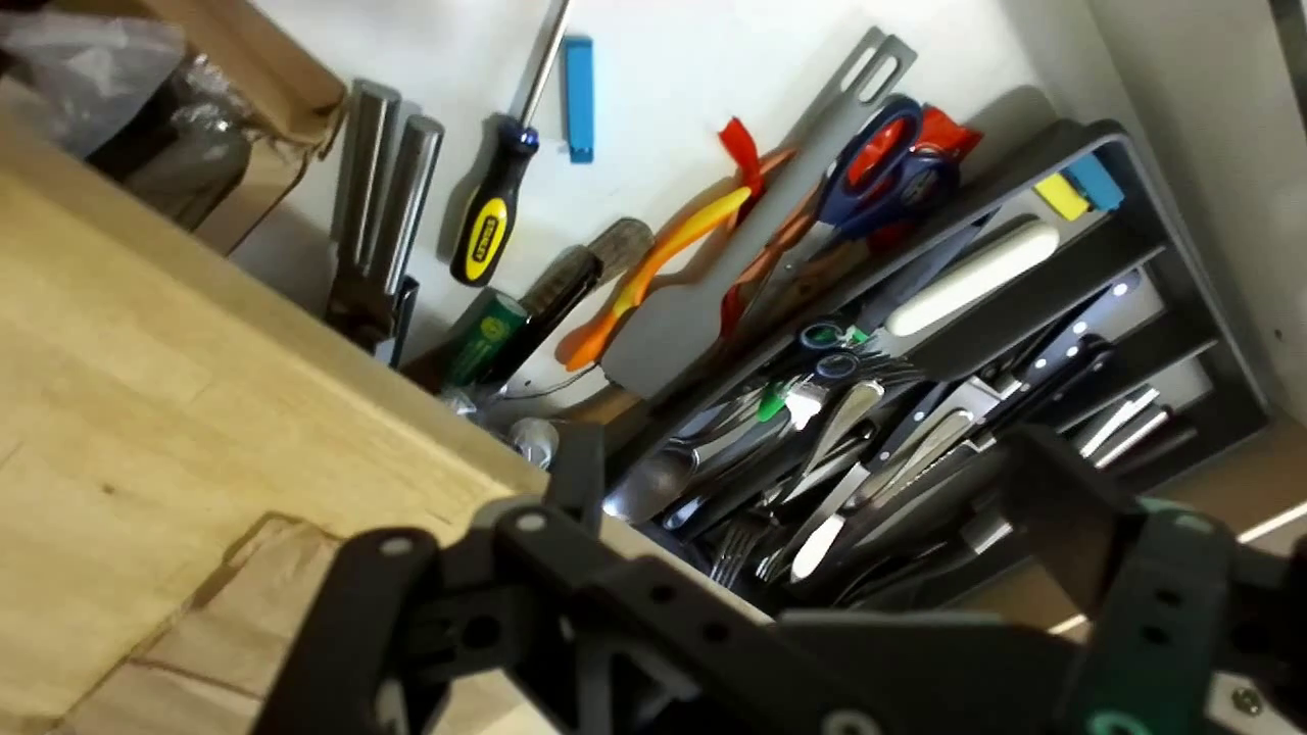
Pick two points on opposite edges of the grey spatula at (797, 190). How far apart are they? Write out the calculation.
Real size: about 24.1 cm
Edge pixels: (621, 385), (902, 76)
Size in the image = sqrt((902 - 621)^2 + (385 - 76)^2) = 418 px
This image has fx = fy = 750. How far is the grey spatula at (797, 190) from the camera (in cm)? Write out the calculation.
Distance = focal length * real size / size in the image = 750 * 24.1 / 418 = 43.2 cm
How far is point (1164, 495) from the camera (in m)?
0.558
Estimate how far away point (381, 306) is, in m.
0.426
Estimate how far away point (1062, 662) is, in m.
0.089
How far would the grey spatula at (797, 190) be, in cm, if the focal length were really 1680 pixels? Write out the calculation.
Distance = focal length * real size / size in the image = 1680 * 24.1 / 418 = 96.9 cm
